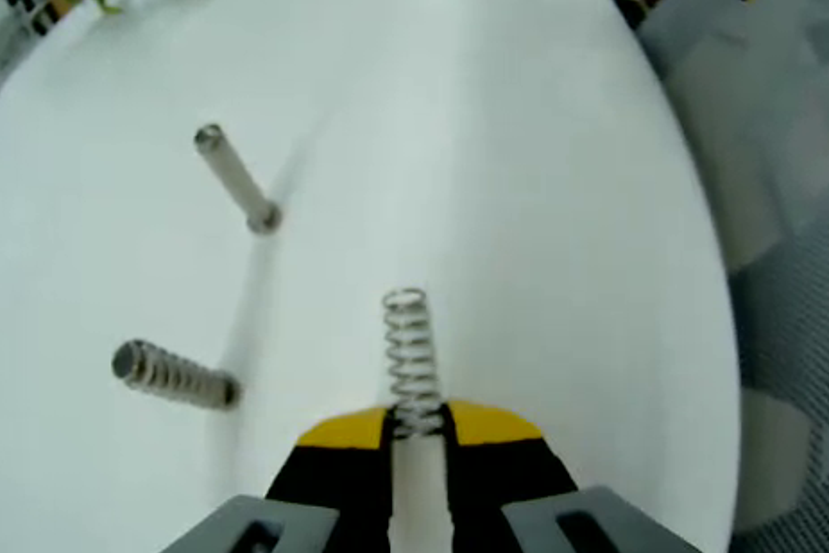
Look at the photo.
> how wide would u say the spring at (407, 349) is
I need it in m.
0.017 m
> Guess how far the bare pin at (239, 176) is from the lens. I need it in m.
0.136 m
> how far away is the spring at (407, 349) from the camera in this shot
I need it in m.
0.132 m
